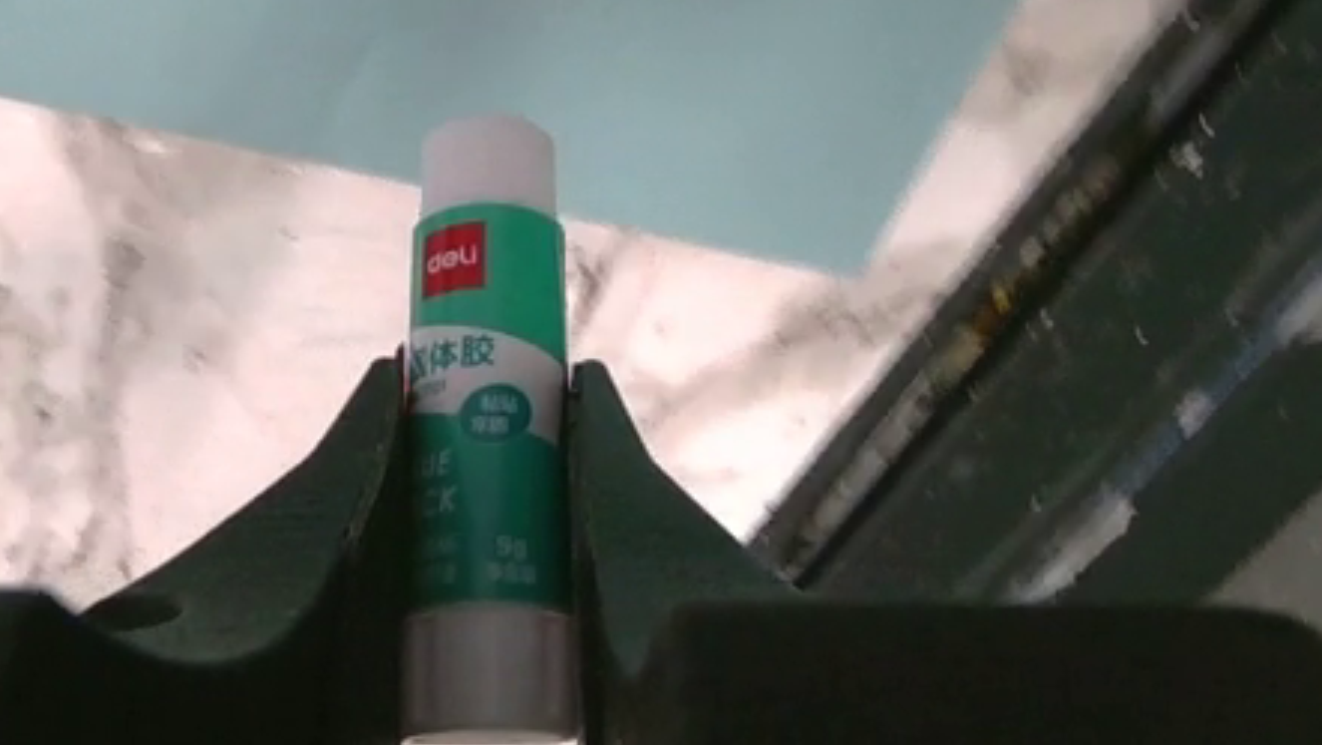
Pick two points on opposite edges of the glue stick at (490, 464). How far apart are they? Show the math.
Actual size: about 7.3 cm
Edge pixels: (490, 118), (490, 740)
Apparent size = 740 - 118 = 622 px
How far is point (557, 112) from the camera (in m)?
0.23
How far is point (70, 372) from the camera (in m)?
0.24
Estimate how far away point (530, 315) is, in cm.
13.7
